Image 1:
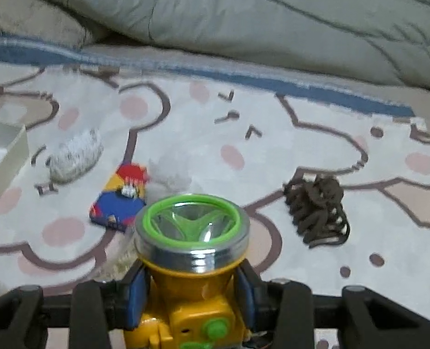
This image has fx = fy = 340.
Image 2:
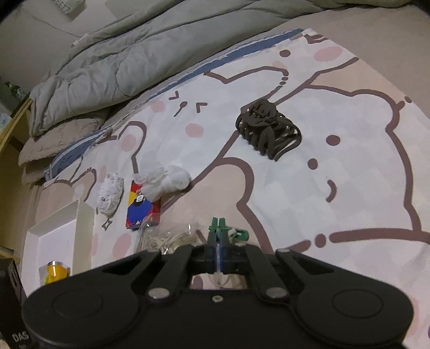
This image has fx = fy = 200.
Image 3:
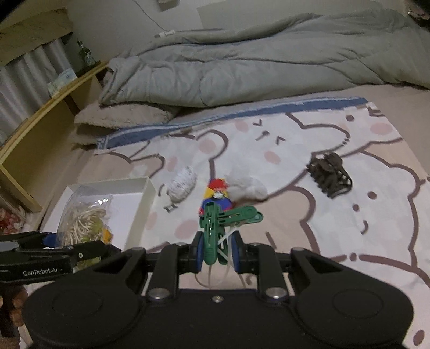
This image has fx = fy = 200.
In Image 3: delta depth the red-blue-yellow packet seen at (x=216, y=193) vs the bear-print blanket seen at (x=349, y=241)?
13.3 centimeters.

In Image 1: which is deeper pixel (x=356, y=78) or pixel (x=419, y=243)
Pixel (x=356, y=78).

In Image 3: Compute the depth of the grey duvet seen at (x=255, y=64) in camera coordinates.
60.1 centimeters.

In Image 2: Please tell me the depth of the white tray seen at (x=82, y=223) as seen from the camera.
33.3 centimeters.

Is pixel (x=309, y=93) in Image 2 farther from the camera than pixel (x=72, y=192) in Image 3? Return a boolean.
False

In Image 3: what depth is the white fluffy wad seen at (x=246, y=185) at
34.6 centimeters.

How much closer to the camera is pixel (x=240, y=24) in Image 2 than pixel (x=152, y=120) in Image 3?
23.5 centimeters.

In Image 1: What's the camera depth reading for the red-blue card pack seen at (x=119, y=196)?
36.2 centimeters.

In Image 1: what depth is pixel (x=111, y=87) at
51.3 centimeters.

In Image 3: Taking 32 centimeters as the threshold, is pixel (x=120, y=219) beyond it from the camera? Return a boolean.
True

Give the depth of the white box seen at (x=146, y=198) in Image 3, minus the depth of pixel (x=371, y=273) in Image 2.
28.0 centimeters.

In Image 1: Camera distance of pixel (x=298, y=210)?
37.3 centimeters.

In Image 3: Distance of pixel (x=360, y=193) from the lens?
29.7 centimeters.

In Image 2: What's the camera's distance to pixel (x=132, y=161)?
37.5 centimeters.

